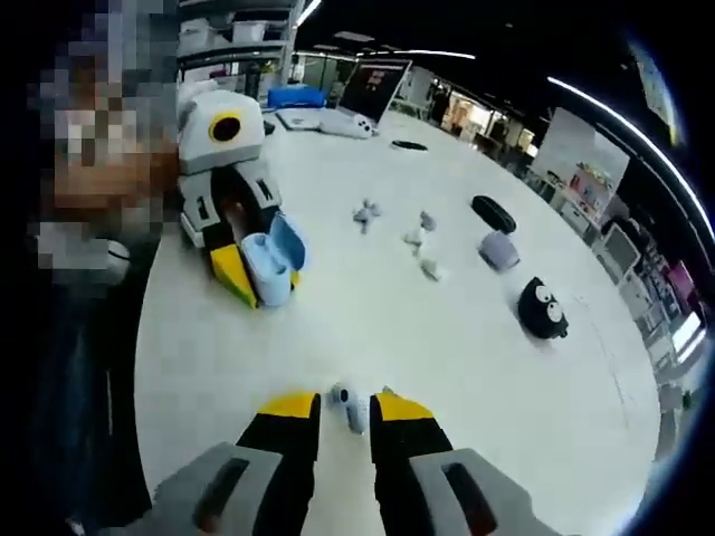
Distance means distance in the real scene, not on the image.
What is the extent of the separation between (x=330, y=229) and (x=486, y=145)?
18.833ft

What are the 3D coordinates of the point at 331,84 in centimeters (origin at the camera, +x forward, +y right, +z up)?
(416.2, -42.6, 476.4)

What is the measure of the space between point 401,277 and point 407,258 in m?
0.029

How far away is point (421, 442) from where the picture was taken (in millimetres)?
65

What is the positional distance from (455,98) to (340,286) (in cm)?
602.8

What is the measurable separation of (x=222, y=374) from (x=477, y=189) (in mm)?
563

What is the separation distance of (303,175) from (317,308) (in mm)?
225

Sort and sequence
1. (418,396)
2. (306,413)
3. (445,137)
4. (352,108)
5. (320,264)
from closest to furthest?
1. (306,413)
2. (418,396)
3. (320,264)
4. (352,108)
5. (445,137)

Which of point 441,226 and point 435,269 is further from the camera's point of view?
point 441,226

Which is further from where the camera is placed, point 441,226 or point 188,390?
point 441,226

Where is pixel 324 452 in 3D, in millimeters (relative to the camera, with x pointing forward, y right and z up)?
(109, -14, -98)

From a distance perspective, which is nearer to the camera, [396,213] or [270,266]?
[270,266]

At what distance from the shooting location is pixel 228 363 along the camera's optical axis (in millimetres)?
132

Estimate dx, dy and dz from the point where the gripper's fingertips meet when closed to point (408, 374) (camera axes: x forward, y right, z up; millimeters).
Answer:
(23, 30, -8)

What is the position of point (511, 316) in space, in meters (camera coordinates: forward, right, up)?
(0.206, 0.172, -0.036)

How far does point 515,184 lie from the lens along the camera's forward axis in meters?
0.655

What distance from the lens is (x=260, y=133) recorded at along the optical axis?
0.530 feet

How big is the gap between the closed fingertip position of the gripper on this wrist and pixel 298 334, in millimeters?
57

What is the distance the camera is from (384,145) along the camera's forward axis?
50.5cm

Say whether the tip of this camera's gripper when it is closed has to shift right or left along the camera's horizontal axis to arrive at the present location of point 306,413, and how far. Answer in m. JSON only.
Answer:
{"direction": "left", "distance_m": 0.028}

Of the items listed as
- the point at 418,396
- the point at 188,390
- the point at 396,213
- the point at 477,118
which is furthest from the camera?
the point at 477,118

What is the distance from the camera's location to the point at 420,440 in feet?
0.219

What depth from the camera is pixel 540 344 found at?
0.188m

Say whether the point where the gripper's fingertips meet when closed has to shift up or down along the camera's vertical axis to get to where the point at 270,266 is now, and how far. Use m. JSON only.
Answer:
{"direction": "up", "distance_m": 0.066}

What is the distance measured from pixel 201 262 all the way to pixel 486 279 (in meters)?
0.292

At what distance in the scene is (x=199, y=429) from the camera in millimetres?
99

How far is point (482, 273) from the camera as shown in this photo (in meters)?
0.241
